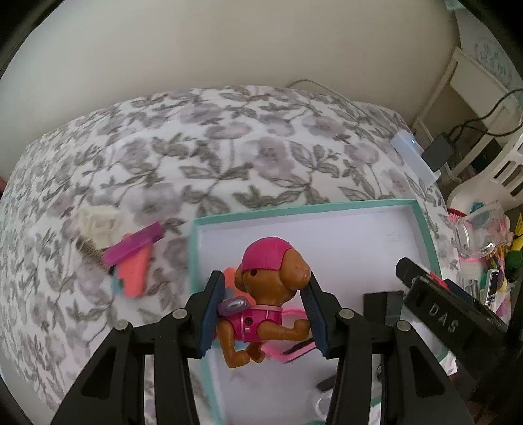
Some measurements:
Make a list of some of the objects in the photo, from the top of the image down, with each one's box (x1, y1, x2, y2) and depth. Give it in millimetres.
- white power adapter: [391, 130, 441, 187], 276 mm
- white tray: [190, 200, 447, 425], 216 mm
- cream plastic object: [77, 205, 122, 249], 196 mm
- pink plastic object: [103, 221, 164, 267], 182 mm
- pink plastic object: [241, 237, 293, 273], 97 mm
- coral plastic object: [116, 243, 153, 298], 176 mm
- coral plastic object: [223, 267, 256, 306], 173 mm
- pink plastic object: [217, 296, 251, 317], 93 mm
- pink plastic object: [224, 305, 282, 342], 95 mm
- pink plastic object: [261, 309, 315, 363], 167 mm

